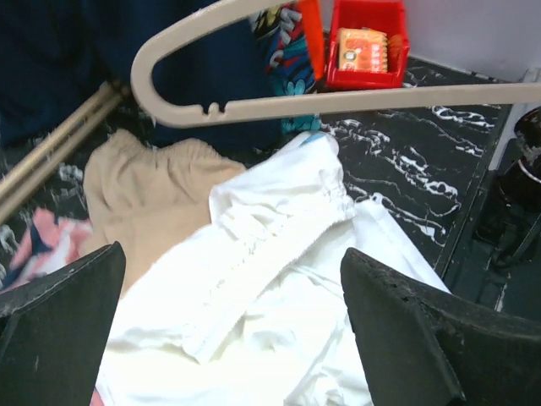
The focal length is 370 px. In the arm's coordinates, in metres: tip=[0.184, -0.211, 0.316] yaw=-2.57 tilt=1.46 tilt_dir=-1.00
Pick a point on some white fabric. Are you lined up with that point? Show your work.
White fabric: pixel (237, 338)
Going straight down, the gripper lands at: (246, 364)
Offset right in the image ≈ -0.008 m
Offset up in the image ≈ 0.024 m
Image right, in the arm's axes = (cos(yaw), sin(yaw)) = (cos(-2.57), sin(-2.57)) = (-0.841, -0.541)
Image up, in the arm's axes = (-sin(yaw), cos(yaw)) = (0.541, -0.841)
Move = offset right · image right + offset up · image up = -0.008 · (-0.841, -0.541) + 0.024 · (0.541, -0.841) = (0.020, -0.016) m
Target = tip + move = (0.184, -0.211) + (0.020, -0.016) = (0.204, -0.227) m
Length of the move = √(0.020² + (-0.016)²) = 0.026 m
Lined up (within 0.02 m)? 0.026 ≥ 0.02, so no
